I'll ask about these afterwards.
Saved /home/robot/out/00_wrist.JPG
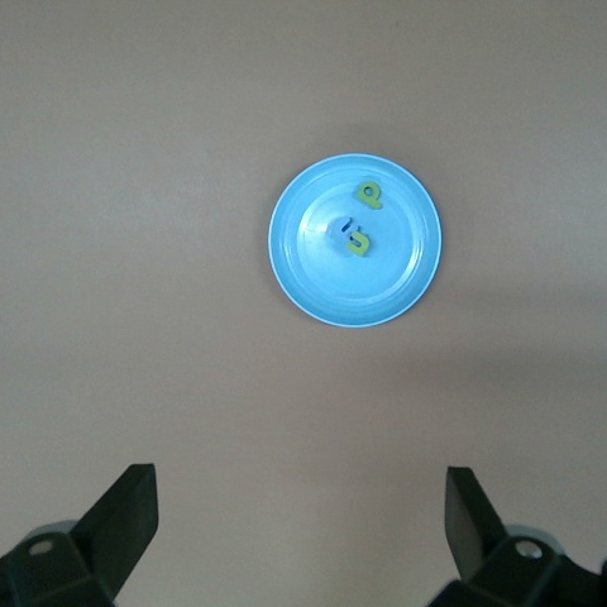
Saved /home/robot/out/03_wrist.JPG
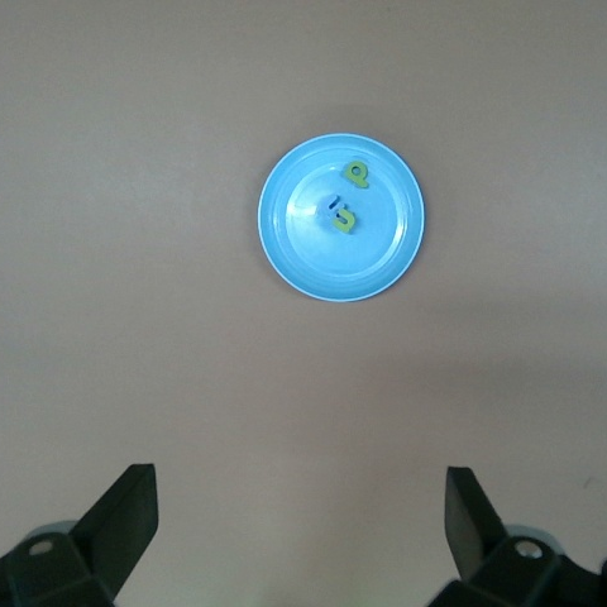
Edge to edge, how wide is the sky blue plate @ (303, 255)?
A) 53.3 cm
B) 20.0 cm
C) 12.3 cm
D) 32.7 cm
B
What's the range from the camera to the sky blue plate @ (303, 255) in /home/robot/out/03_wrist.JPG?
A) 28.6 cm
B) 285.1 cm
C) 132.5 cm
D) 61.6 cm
D
